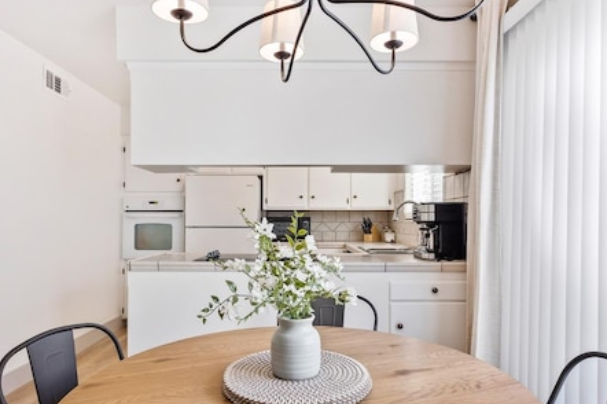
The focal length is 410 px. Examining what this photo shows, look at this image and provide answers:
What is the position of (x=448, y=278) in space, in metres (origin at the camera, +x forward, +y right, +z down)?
(2.48, 0.88, 0.47)

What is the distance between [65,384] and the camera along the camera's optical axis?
49.9 inches

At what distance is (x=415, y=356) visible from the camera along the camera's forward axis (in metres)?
1.28

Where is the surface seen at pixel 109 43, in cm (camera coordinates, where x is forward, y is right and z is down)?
(297, -137, -111)

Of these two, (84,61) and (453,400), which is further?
(84,61)

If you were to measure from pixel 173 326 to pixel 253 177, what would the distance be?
2.09 meters

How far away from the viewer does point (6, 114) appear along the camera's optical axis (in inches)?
111

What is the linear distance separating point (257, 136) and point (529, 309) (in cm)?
178

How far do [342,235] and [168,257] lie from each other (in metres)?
2.48

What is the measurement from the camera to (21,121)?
9.68ft

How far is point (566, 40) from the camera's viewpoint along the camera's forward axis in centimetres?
165

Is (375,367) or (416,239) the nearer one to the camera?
(375,367)

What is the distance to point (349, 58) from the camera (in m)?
2.57

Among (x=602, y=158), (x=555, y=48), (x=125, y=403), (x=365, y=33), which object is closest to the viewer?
(x=125, y=403)

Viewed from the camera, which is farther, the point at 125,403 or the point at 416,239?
the point at 416,239

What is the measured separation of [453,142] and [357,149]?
61cm

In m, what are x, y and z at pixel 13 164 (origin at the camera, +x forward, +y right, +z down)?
(2.87, -2.00, -0.25)

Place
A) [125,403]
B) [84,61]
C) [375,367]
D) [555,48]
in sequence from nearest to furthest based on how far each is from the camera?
[125,403] → [375,367] → [555,48] → [84,61]

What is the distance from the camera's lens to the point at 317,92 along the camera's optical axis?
263 centimetres

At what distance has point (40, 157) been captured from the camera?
314 cm

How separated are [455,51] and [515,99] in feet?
2.29

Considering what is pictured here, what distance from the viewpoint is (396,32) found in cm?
157

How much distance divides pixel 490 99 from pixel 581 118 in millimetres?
621
